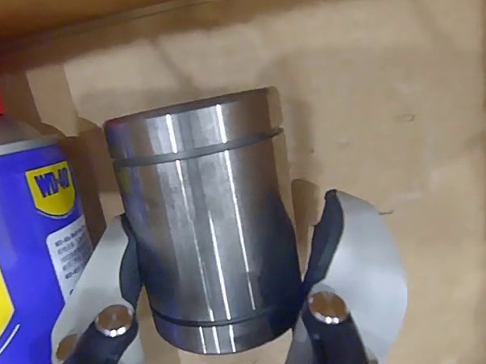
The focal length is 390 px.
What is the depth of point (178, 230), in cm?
9.9
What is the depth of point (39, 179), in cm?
11.1
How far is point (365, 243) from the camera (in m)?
0.097
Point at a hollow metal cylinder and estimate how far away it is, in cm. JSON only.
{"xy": [197, 167], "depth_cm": 9.3}
